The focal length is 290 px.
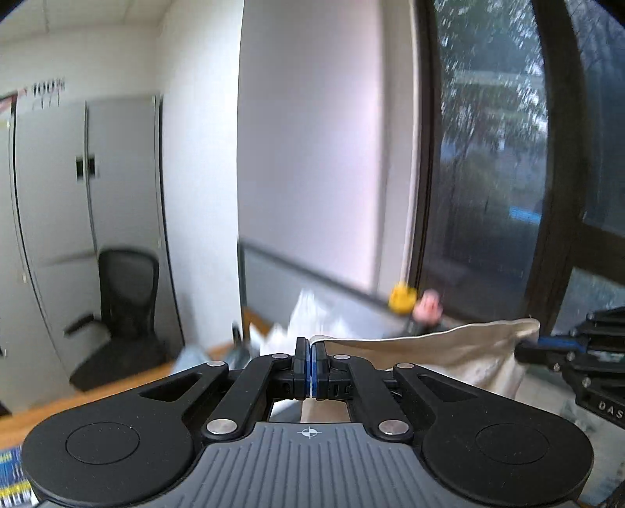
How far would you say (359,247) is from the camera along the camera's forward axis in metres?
1.135

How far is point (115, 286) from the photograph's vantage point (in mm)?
1320

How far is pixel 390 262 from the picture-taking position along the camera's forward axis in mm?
1147

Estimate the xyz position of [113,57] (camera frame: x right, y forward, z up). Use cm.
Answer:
(-114.0, 108.7, 121.6)

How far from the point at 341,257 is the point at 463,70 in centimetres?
88.0

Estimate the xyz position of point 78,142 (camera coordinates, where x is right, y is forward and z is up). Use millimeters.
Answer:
(-1255, 1114, 667)

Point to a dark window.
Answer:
(496,164)

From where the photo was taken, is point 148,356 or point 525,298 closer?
point 525,298

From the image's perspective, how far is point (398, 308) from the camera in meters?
0.432

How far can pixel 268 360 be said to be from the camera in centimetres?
9.6

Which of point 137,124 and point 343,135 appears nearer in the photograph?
point 343,135

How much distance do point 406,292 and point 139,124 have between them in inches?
66.05

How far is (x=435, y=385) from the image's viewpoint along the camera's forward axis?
0.078 metres

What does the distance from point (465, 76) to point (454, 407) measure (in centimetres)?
111.5

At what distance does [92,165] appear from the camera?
1217 mm

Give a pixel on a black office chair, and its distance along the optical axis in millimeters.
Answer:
(125,308), 1329 millimeters

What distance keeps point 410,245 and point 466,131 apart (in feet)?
1.582

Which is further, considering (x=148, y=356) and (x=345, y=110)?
(x=148, y=356)

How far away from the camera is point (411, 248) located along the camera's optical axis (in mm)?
1069
